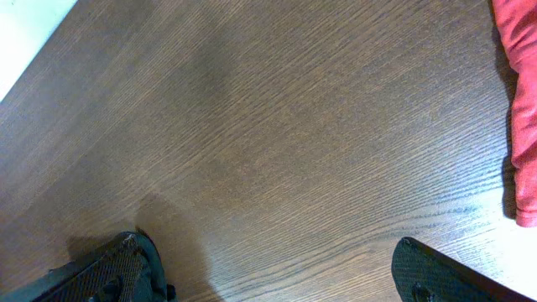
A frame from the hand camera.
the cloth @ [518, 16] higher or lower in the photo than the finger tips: higher
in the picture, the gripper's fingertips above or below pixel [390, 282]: above
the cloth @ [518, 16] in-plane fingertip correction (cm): 18.3 to the right; 7.8 up
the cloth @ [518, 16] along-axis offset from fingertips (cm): 15.0
